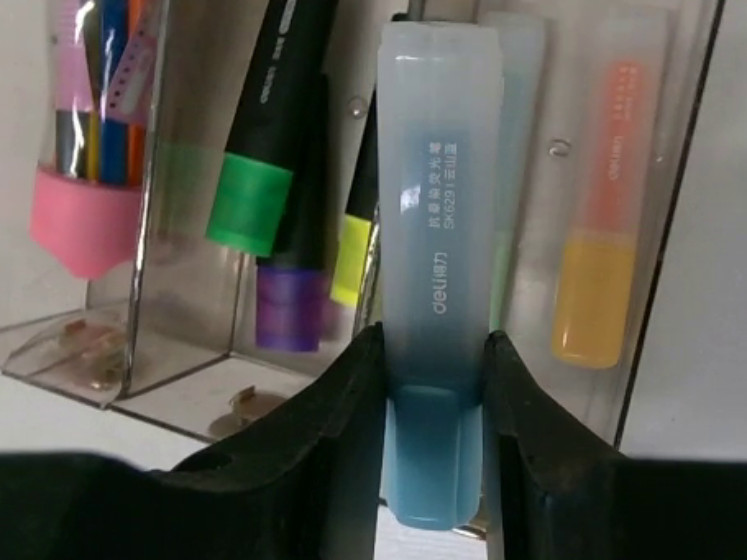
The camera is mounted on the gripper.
- What width must the gripper clear to close on the light blue highlighter? Answer in a sentence.
- The estimated width of the light blue highlighter is 2.3cm.
- How far away does the light blue highlighter sit from the point where this was shot? Answer in a sentence.
- The distance between the lens and the light blue highlighter is 12.6cm.
- Next, the distance between the containers at x=693, y=120 and the light blue highlighter at x=440, y=202. Answer in a sentence.
- The straight-line distance between the containers and the light blue highlighter is 12.6cm.
